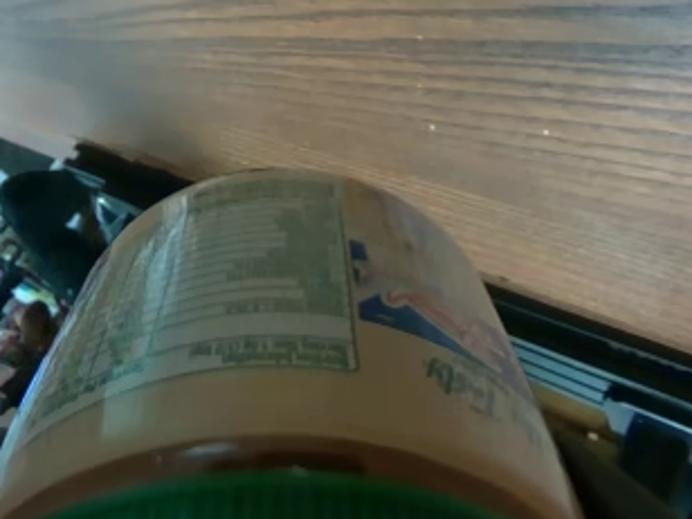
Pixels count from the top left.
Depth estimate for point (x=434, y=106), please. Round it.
Looks like 22 cm.
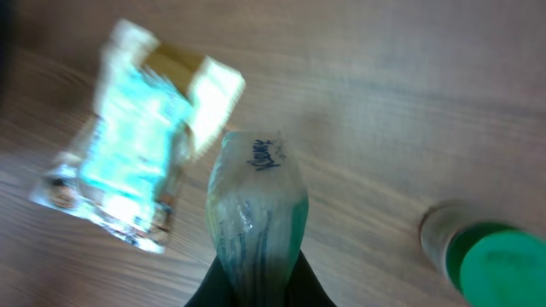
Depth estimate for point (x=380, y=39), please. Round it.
Looks like 27 cm.
